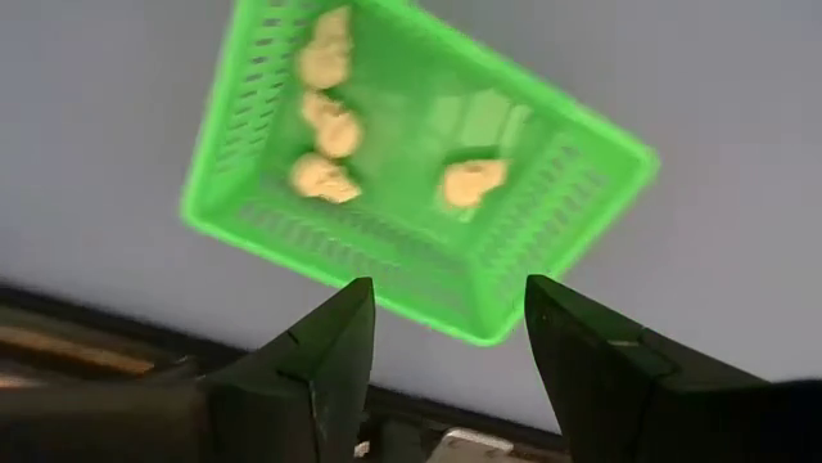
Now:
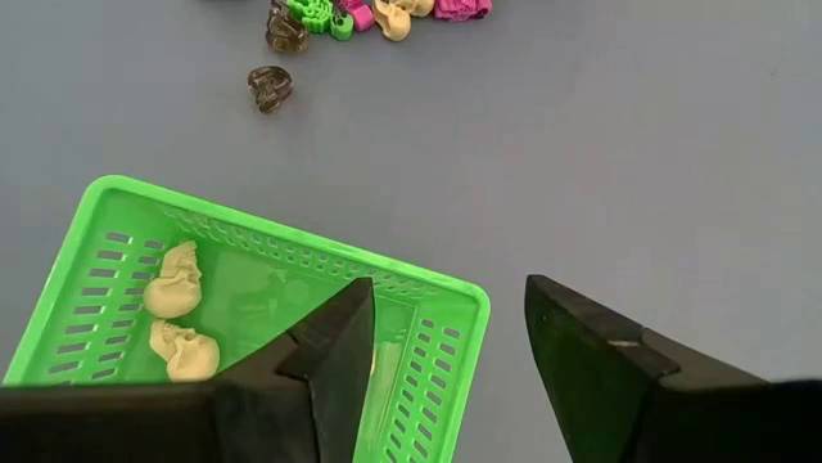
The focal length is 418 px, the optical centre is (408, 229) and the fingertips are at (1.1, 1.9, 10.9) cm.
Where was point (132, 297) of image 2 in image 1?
[285, 62]
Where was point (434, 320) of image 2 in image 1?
[580, 152]
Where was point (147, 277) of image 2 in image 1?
[298, 40]
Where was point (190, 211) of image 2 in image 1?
out of view
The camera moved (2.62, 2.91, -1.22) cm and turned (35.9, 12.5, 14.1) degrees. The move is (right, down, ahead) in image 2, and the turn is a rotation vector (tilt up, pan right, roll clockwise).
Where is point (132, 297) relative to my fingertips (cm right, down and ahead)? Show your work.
Match in image 1: (285, 62)
Lens distortion: small
With the camera's turn undone = (285, 62) rotated by (-35.9, -12.5, -14.1) degrees = (173, 380)
Disparity in y = 380 - 297 = 83 px
Pixels from centre = 380 - 229 = 151 px
Depth = (focal length × move down - pixels from centre × move ahead) / disparity = (418 × 2.91 - 151 × (-1.22)) / 83 = (1216.38 - (-184.22)) / 83 = 1400.6 / 83 = 16.9 cm
Right of the camera = (x - centre x) × depth / focal length = (132 - 408) × 16.9 / 418 = -11.2 cm
Down from the camera = (y - centre y) × depth / focal length = (297 - 229) × 16.9 / 418 = 2.7 cm
Offset = (right, down, depth) - fingertips = (-11.2, 2.7, 16.9) - (1.1, 1.9, 10.9) = (-12.3, 0.8, 6.0) cm
Between the fingers? no
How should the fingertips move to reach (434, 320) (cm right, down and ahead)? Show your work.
Match in image 1: (580, 152)
Lens distortion: small
With the camera's turn undone = (580, 152) rotated by (-35.9, -12.5, -14.1) degrees = (495, 392)
Disparity in y = 392 - 320 = 72 px
Pixels from centre = 392 - 229 = 163 px
Depth = (focal length × move down - pixels from centre × move ahead) / disparity = (418 × 2.91 - 163 × (-1.22)) / 72 = (1216.38 - (-198.86)) / 72 = 1415.24 / 72 = 19.7 cm
Right of the camera = (x - centre x) × depth / focal length = (434 - 408) × 19.7 / 418 = 1.2 cm
Down from the camera = (y - centre y) × depth / focal length = (320 - 229) × 19.7 / 418 = 4.3 cm
Offset = (right, down, depth) - fingertips = (1.2, 4.3, 19.7) - (1.1, 1.9, 10.9) = (0.1, 2.4, 8.8) cm
Between the fingers? no
